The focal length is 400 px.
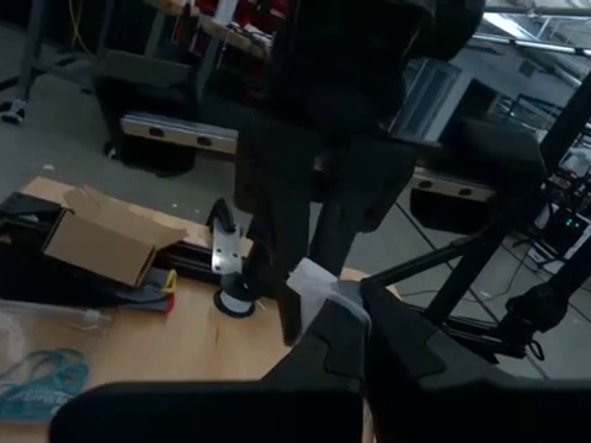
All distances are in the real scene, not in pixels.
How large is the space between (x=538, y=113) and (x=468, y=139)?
223.60 inches

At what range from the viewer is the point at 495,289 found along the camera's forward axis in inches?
135.01

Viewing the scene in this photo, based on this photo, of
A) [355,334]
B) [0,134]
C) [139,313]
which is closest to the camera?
[355,334]

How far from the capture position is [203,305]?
598mm

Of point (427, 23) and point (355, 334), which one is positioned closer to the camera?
point (355, 334)

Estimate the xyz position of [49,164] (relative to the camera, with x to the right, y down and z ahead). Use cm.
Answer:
(-131.7, -30.7, 222.9)

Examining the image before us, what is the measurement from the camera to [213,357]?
51.9cm

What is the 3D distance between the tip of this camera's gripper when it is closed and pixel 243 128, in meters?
0.083

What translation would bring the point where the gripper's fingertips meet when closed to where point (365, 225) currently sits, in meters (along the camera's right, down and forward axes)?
(0.010, -0.018, 0.049)

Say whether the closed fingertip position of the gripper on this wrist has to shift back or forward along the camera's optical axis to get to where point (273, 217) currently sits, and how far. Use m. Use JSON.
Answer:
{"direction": "forward", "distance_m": 0.042}

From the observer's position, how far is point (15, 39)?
3885 millimetres

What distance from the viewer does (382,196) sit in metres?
0.158

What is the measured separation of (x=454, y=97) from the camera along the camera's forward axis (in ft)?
16.545

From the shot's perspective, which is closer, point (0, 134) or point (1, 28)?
point (0, 134)

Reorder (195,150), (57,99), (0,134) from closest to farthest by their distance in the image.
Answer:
(195,150) < (0,134) < (57,99)

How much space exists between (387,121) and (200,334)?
45.2cm

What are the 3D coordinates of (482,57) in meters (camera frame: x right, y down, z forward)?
(2.357, -2.078, 4.867)

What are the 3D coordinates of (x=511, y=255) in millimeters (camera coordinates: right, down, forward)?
(2638, 414, 4668)

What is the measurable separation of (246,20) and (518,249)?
13.650ft

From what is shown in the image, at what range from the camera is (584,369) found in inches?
108.68

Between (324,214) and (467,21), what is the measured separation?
0.287 feet

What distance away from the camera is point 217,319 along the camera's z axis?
22.99 inches

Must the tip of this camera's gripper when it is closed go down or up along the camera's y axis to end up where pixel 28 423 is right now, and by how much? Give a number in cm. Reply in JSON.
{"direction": "down", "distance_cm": 15.9}

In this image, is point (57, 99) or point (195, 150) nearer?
point (195, 150)

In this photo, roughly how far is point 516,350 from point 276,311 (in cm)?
58.2

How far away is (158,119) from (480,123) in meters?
0.139

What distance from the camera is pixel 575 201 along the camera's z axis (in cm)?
458.9
